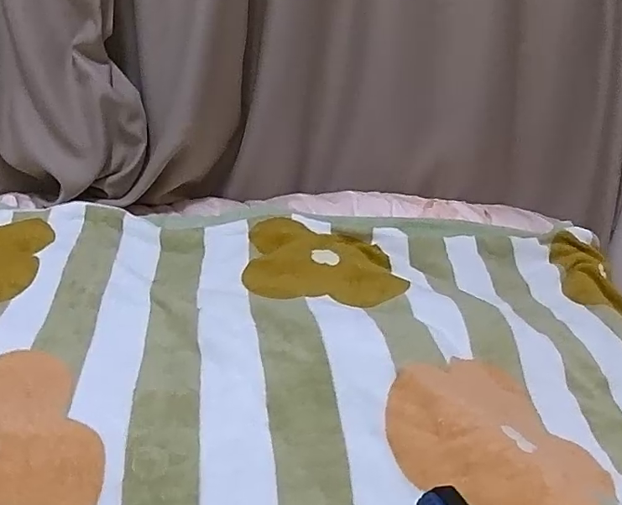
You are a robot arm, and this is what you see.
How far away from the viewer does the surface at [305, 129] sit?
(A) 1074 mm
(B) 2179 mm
(A) 1074 mm
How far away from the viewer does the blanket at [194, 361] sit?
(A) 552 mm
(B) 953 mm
(A) 552 mm
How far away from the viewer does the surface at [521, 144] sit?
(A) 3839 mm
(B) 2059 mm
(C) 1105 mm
(C) 1105 mm
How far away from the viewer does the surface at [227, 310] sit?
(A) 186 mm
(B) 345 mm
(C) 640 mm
(C) 640 mm
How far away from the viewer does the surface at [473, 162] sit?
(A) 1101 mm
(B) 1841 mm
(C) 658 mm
(A) 1101 mm
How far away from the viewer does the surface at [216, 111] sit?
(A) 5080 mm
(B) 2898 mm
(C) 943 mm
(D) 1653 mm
(C) 943 mm
